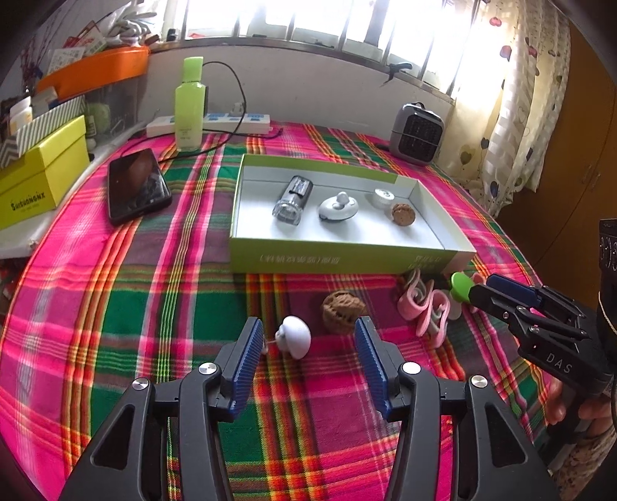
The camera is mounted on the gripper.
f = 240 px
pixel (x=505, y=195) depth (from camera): 73.2 cm
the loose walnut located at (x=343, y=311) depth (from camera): 14.4 cm
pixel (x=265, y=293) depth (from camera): 16.9 cm
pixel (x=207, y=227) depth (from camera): 20.2 cm
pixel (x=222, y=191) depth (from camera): 24.2 cm
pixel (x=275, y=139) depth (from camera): 39.3 cm
